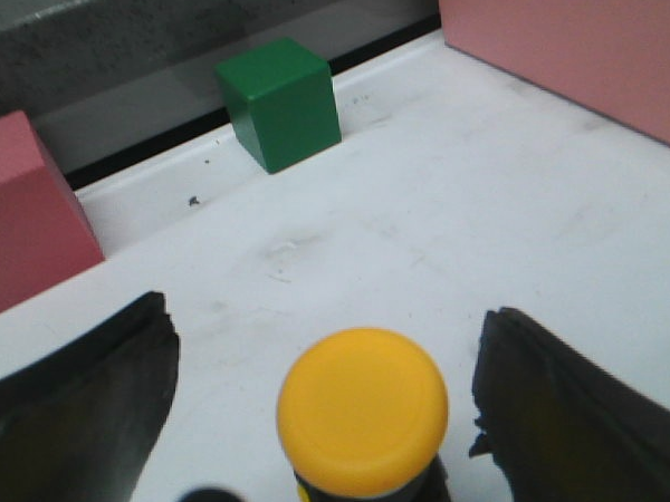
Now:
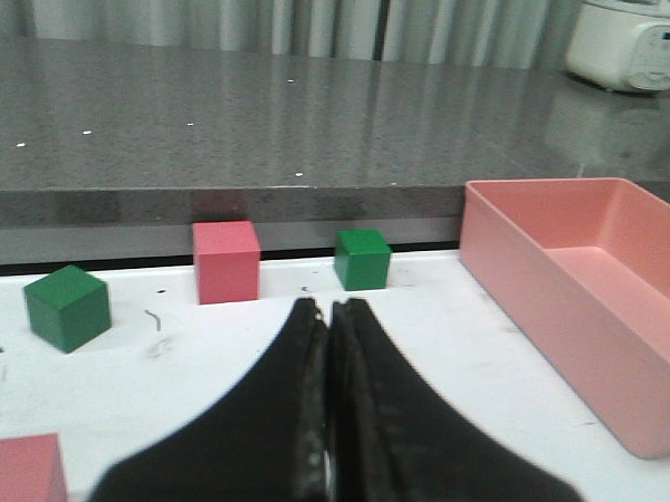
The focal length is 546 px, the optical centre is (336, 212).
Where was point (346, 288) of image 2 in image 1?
[270, 168]
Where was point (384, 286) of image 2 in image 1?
[339, 137]
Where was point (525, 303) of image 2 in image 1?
[615, 65]
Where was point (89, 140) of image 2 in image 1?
out of view
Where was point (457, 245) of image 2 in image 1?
[435, 24]
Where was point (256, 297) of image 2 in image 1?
[98, 251]
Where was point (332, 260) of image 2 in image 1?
[230, 129]
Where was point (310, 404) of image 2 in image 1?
on the gripper
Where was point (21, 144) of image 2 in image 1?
out of view
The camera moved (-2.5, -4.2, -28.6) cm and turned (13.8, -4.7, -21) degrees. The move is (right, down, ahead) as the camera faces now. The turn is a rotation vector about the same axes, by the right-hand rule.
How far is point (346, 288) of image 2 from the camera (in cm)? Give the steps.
In image 1: (270, 168)
Lens distortion: small
Corrected for the turn = (270, 168) rotated by (-13.8, 4.7, 21) degrees = (310, 285)
Shift in x = 310 − 346 = -36 px
Pixels from centre = 310 − 336 = -26 px
Depth = (focal length × move right − pixels from centre × move ahead) ÷ shift = (546 × (-2.5) − (-26) × (-28.6)) ÷ (-36) = (-1365 − 743.6) ÷ (-36) = -2108.6 ÷ (-36) = 58.6 cm
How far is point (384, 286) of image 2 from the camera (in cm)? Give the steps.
In image 1: (339, 137)
Lens distortion: small
Corrected for the turn = (339, 137) rotated by (-13.8, 4.7, 21) degrees = (386, 281)
Shift in y = 281 − 286 = -5 px, too small to triangulate
Depth by eye ≈ 60.3 cm
